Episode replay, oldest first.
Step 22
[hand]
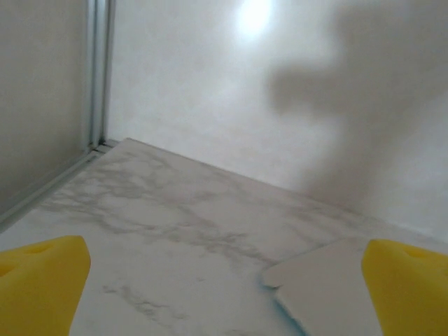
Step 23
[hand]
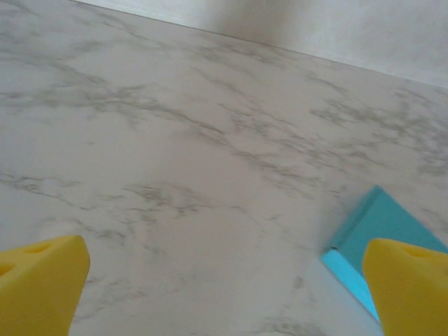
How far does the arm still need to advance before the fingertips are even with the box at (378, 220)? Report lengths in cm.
17.8 cm
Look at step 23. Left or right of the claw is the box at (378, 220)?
right
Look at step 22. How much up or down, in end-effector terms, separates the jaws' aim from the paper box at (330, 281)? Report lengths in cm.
26.3 cm down
